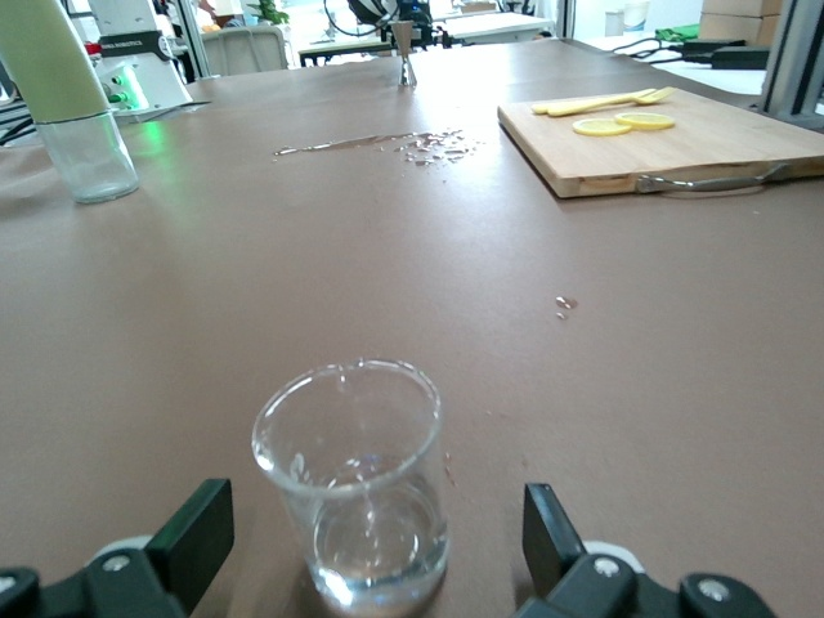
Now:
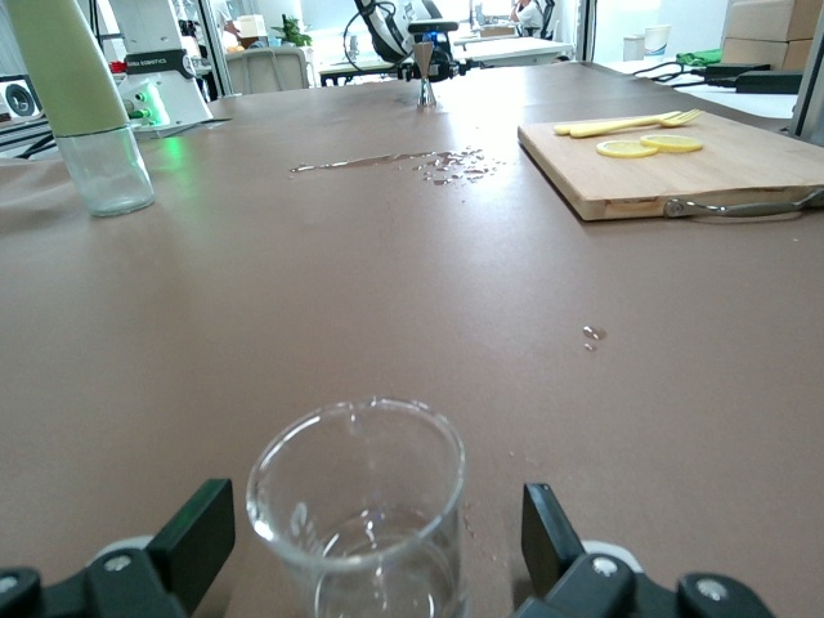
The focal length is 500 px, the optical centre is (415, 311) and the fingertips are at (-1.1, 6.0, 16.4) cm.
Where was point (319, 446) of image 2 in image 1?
[314, 404]
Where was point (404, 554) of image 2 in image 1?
[390, 488]
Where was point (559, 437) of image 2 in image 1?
[532, 396]
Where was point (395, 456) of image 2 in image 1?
[382, 415]
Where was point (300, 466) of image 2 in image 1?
[297, 422]
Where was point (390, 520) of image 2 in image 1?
[378, 470]
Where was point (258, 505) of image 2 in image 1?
[261, 446]
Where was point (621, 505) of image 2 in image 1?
[585, 452]
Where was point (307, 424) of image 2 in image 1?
[301, 384]
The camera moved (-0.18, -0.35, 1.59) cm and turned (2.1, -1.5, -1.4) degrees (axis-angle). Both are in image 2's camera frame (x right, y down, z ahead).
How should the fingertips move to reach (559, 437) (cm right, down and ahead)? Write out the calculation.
Match in image 1: (532, 396)
Lens distortion: small
With the camera's turn undone = (532, 396) rotated by (-2.1, 1.5, 1.4) degrees = (544, 419)
Disparity in y = 419 - 437 = -18 px
Pixels from centre = 419 - 311 = 108 px
Depth = (focal length * move down - pixels from centre * move ahead) / disparity = (500 * (-0.35) - 108 * 1.59) / (-18) = (-175 - 171.72) / (-18) = -346.72 / (-18) = 19.3 cm
Right of the camera = (x - centre x) * depth / focal length = (559 - 415) * 19.3 / 500 = 5.6 cm
Down from the camera = (y - centre y) * depth / focal length = (437 - 311) * 19.3 / 500 = 4.9 cm
From the fingertips = (right, down, depth) - fingertips = (5.6, 4.9, 19.3) - (-1.1, 6.0, 16.4) = (6.7, -1.1, 2.9) cm
Would the fingertips close on that exact spot? no
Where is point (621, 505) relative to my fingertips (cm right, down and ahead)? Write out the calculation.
Match in image 1: (585, 452)
Lens distortion: small
With the camera's turn undone = (585, 452) rotated by (-2.1, 1.5, 1.4) degrees = (598, 478)
Disparity in y = 478 - 505 = -27 px
Pixels from centre = 478 - 311 = 167 px
Depth = (focal length * move down - pixels from centre * move ahead) / disparity = (500 * (-0.35) - 167 * 1.59) / (-27) = (-175 - 265.53) / (-27) = -440.53 / (-27) = 16.3 cm
Right of the camera = (x - centre x) * depth / focal length = (621 - 415) * 16.3 / 500 = 6.7 cm
Down from the camera = (y - centre y) * depth / focal length = (505 - 311) * 16.3 / 500 = 6.3 cm
From the fingertips = (right, down, depth) - fingertips = (6.7, 6.3, 16.3) - (-1.1, 6.0, 16.4) = (7.8, 0.3, -0.1) cm
Would the fingertips close on that exact spot? no
